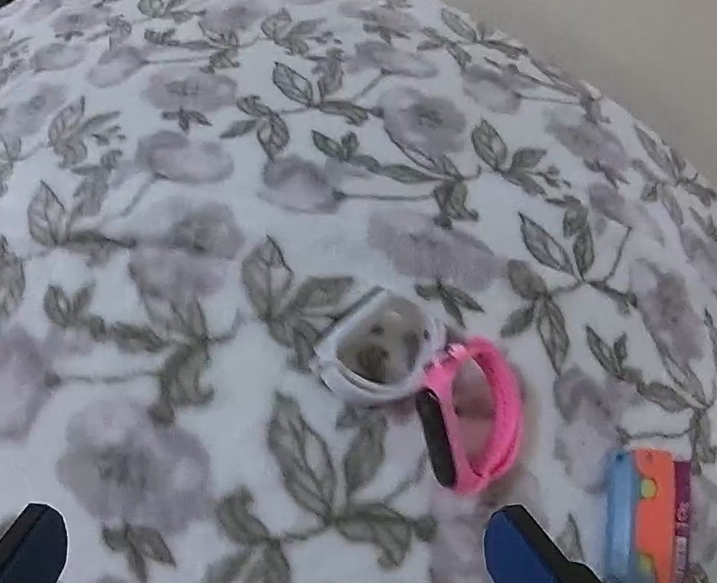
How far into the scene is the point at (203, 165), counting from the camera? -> Approximately 29.4 centimeters
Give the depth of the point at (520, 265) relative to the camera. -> Approximately 27.3 centimeters
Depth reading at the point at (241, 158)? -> Approximately 29.9 centimeters
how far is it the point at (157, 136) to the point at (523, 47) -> Approximately 34.4 centimeters
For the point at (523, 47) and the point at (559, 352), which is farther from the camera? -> The point at (523, 47)
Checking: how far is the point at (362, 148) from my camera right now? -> Approximately 31.5 centimeters
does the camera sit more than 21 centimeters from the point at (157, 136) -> Yes
